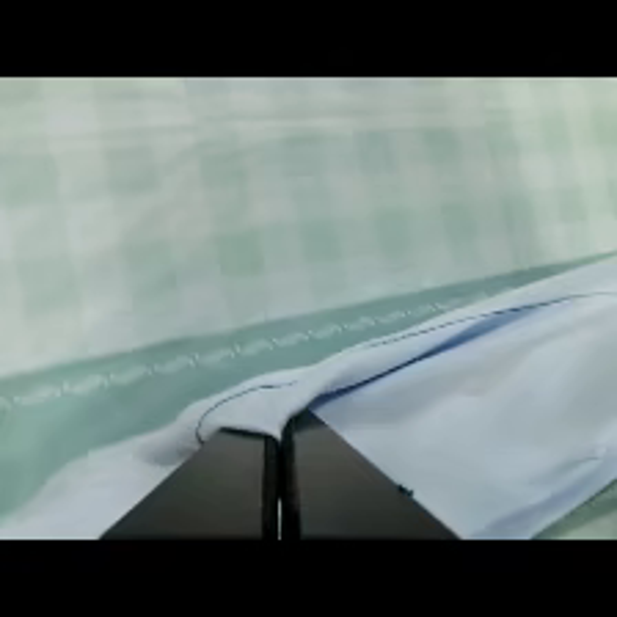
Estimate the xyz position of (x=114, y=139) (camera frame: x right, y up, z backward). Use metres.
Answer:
(-0.138, 0.144, -0.527)

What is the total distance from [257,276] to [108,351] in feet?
0.45

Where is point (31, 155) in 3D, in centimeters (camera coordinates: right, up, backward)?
(-19.4, 12.4, -50.1)

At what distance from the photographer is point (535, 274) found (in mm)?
673

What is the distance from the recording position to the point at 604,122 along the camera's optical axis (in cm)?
73.5

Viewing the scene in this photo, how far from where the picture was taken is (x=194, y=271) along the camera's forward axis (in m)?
0.54

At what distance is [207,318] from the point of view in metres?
0.54

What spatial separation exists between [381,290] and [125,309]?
0.753 ft

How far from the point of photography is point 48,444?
476 millimetres

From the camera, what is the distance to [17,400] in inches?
18.59

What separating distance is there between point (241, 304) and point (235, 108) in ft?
0.56

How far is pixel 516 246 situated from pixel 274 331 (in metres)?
0.28

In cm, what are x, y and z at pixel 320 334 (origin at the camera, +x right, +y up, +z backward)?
(2.9, -1.3, -57.2)

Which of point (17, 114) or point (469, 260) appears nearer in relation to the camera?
point (17, 114)

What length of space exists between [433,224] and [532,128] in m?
0.17

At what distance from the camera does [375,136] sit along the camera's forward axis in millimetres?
620

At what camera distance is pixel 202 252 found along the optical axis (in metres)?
0.54

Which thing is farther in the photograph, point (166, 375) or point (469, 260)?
point (469, 260)

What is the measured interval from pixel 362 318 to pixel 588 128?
14.23 inches

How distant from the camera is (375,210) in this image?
23.99 inches

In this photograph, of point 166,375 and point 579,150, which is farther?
point 579,150
